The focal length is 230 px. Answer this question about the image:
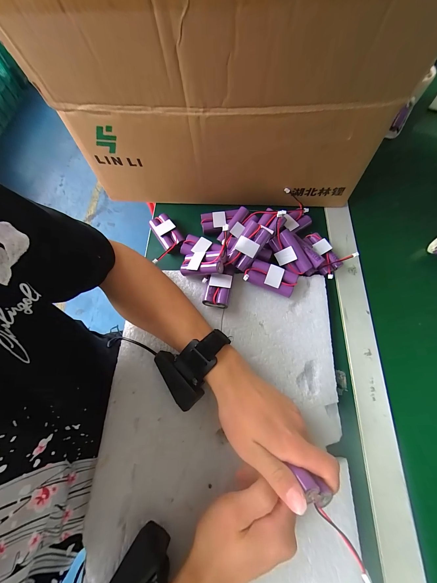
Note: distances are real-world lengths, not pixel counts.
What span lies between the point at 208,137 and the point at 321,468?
370 mm

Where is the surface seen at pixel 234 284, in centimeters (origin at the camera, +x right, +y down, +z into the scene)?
(2.4, -1.0, 34.5)

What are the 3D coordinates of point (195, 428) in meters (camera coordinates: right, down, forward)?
(-0.028, 0.164, 0.276)

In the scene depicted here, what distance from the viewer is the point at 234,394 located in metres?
0.224

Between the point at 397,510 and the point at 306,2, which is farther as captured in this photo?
the point at 397,510

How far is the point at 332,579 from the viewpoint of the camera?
22.1 cm

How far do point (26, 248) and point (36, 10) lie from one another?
0.203 metres

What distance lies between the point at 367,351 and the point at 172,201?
1.251 feet

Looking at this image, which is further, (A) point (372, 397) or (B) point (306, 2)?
(A) point (372, 397)

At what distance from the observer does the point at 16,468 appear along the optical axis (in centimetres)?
20.4

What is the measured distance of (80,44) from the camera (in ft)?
0.683

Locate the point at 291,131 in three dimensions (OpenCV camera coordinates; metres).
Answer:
(0.088, -0.194, 0.281)

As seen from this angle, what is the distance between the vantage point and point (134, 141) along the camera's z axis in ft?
0.992

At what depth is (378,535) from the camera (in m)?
0.239

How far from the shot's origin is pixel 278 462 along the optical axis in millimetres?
198

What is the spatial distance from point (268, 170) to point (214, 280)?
186 millimetres

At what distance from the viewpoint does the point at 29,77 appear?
0.797 ft

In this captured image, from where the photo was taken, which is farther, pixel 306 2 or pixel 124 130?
pixel 124 130

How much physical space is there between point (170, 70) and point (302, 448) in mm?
375

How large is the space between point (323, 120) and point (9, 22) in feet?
1.008

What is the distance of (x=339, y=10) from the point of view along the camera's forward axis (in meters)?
0.178
